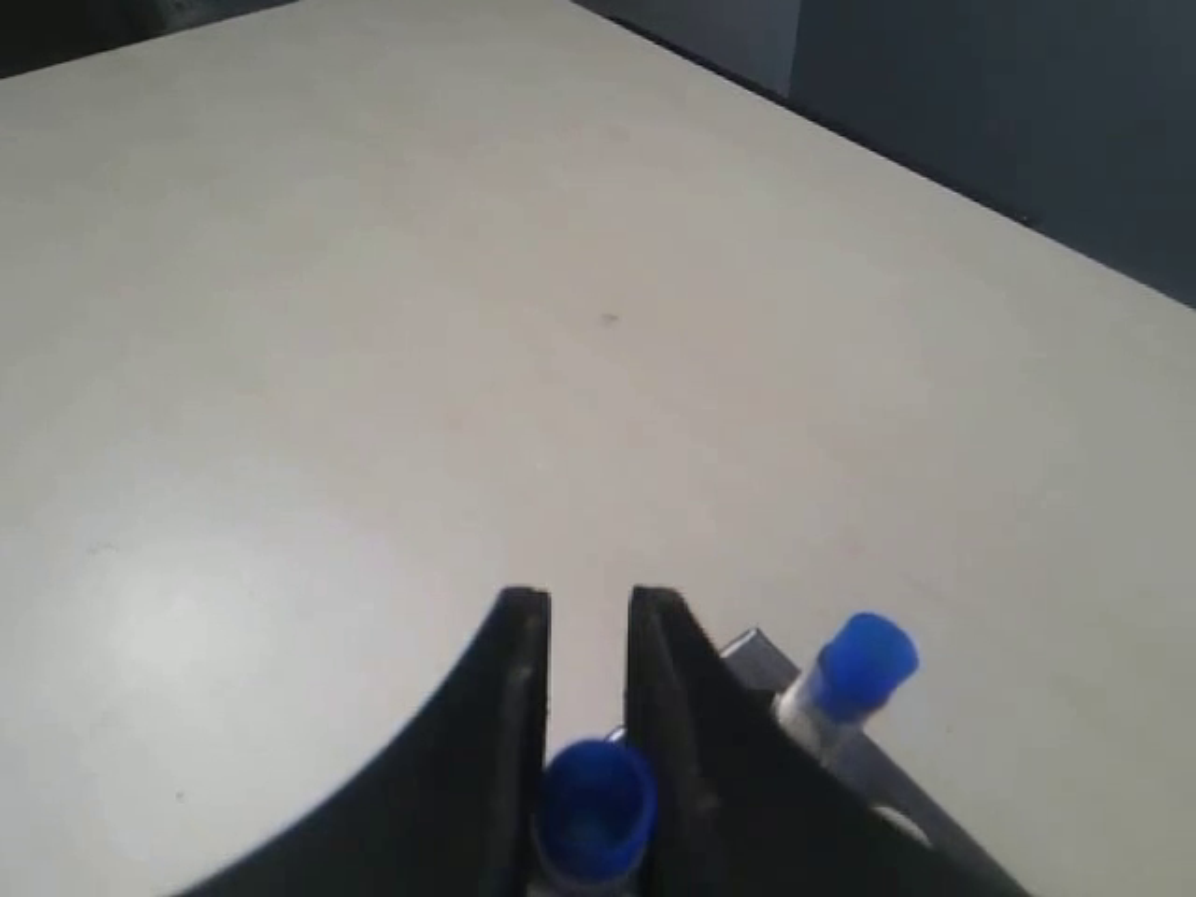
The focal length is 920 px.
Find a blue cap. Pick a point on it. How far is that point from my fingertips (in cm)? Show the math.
Where the fingertips would meet: at (591, 653), depth ≈ 12.0 cm
Blue cap: at (869, 658), depth ≈ 14.0 cm
Ahead = object depth − fingertip depth = 14.0 − 12.0 = 2.0 cm
Right of the fingertips ≈ 4.2 cm
Down from the fingertips ≈ 0.6 cm
Straight-line distance = √(ahead² + right² + down²) = √(2.0² + 4.2² + 0.6²) = 4.7 cm
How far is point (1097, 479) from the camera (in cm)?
32.3
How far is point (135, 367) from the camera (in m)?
0.368
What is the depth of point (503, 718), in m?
0.084
